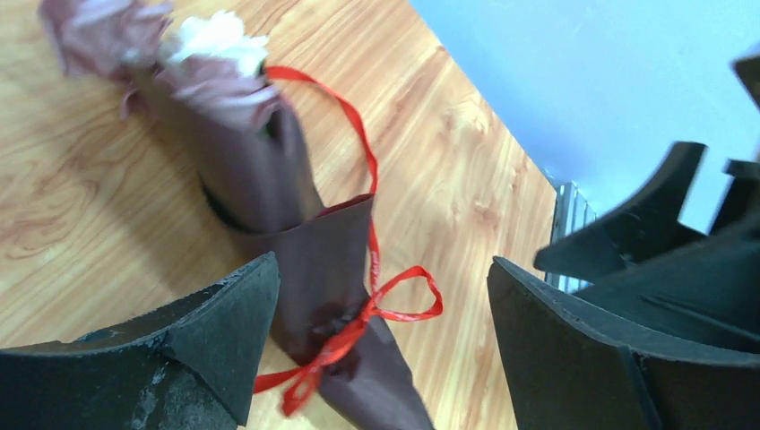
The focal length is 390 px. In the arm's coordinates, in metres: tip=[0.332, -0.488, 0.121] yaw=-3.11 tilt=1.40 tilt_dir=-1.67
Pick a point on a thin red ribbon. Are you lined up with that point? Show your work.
Thin red ribbon: at (305, 375)
Spot straight below the gripper: (311, 294)
Error right in the picture ~ 0.015 m
Error up in the picture ~ -0.034 m
Picture right, in the arm's axes = (cos(yaw), sin(yaw)) = (cos(-3.11), sin(-3.11)) = (-1.000, -0.032)
Picture up, in the arm's axes = (-sin(yaw), cos(yaw)) = (0.032, -1.000)
Move = error right * picture right + error up * picture up = 0.015 * (-1.000, -0.032) + (-0.034) * (0.032, -1.000) = (-0.016, 0.034) m
Target = tip + move = (0.332, -0.488) + (-0.016, 0.034) = (0.316, -0.454) m
Length of the move = sqrt((-0.016)**2 + 0.034**2) = 0.038 m
Lined up (within 0.02 m)? 0.038 >= 0.02, so no
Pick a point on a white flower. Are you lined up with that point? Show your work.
White flower: at (212, 38)
Spot straight below the gripper: (311, 294)
Error right in the picture ~ -0.076 m
Error up in the picture ~ 0.088 m
Picture right, in the arm's axes = (cos(yaw), sin(yaw)) = (cos(-3.11), sin(-3.11)) = (-1.000, -0.032)
Picture up, in the arm's axes = (-sin(yaw), cos(yaw)) = (0.032, -1.000)
Move = error right * picture right + error up * picture up = -0.076 * (-1.000, -0.032) + 0.088 * (0.032, -1.000) = (0.079, -0.086) m
Target = tip + move = (0.332, -0.488) + (0.079, -0.086) = (0.411, -0.574) m
Length of the move = sqrt(0.079**2 + (-0.086)**2) = 0.117 m
Lined up (within 0.02 m)? 0.117 >= 0.02, so no
